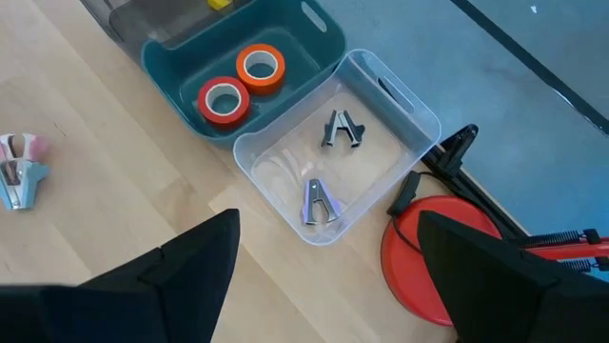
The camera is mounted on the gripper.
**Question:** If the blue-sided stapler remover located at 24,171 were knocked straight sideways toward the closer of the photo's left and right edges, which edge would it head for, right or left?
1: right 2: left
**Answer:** 2: left

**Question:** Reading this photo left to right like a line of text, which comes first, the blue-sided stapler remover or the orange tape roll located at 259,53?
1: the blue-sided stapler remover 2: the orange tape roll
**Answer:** 1: the blue-sided stapler remover

